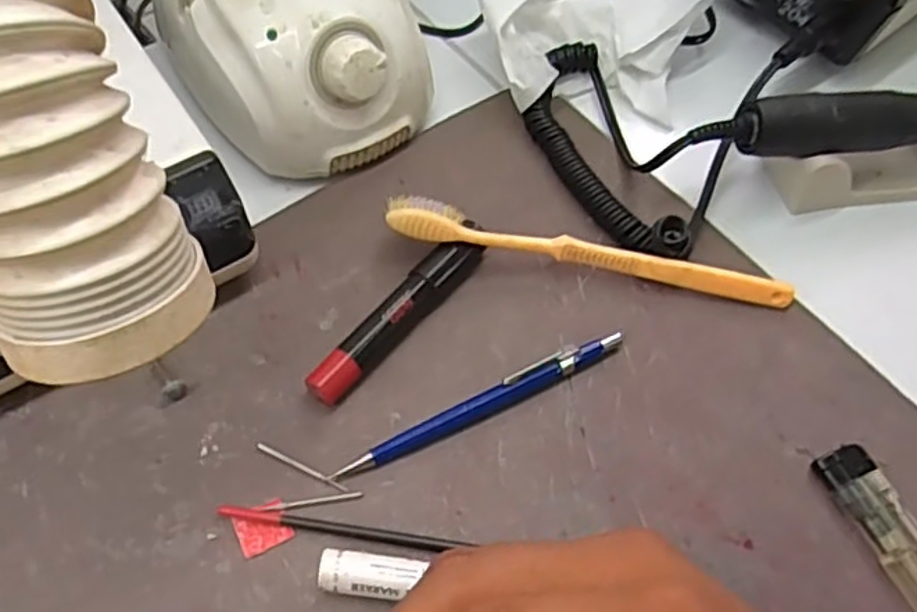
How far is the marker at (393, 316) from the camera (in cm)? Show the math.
Opposite edges: (316, 400), (471, 245)
True size across the line of sight ≈ 9.7 cm
Size in the image = √((471 − 316)² + (400 − 245)²) = 219 px
Focal length ≈ 770 px
Depth = focal length × true size / size in the image = 770 × 9.7 / 219 = 34.1 cm
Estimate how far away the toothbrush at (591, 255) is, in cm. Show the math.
Opposite edges: (385, 211), (794, 291)
True size across the line of sight ≈ 19.0 cm
Size in the image = √((794 − 385)² + (291 − 211)²) = 417 px
Depth = focal length × true size / size in the image = 770 × 19.0 / 417 = 35.1 cm
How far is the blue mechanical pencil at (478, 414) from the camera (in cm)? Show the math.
Opposite edges: (333, 479), (623, 334)
True size across the line of sight ≈ 13.7 cm
Size in the image = √((623 − 333)² + (479 − 334)²) = 324 px
Depth = focal length × true size / size in the image = 770 × 13.7 / 324 = 32.6 cm
